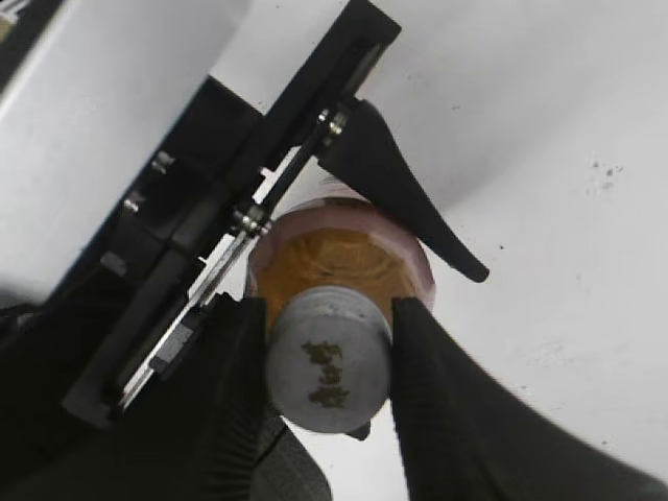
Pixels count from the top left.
The grey-white cap seen at <329, 358> lies roughly 0.016 metres from the fingertips.
